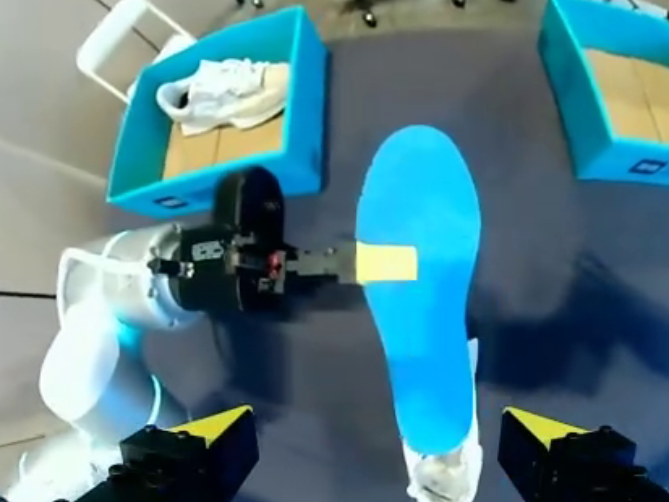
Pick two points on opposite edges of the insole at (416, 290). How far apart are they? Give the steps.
True span ≈ 6.9 cm
Endpoints: (365, 290), (467, 290)
Span in the image = 467 - 365 = 102 px
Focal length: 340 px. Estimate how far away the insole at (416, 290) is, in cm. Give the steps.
Depth = focal length × true span / span in the image = 340 × 6.9 / 102 = 23.0 cm
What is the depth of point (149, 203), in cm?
47.7
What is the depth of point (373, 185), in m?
0.240
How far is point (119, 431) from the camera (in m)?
0.221
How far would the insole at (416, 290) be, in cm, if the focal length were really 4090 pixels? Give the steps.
Depth = focal length × true span / span in the image = 4090 × 6.9 / 102 = 276.7 cm
